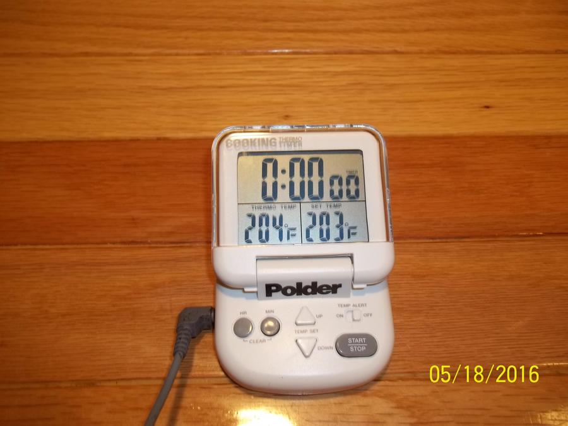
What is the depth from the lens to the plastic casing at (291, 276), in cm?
20.5
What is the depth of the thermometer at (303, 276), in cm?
20.5
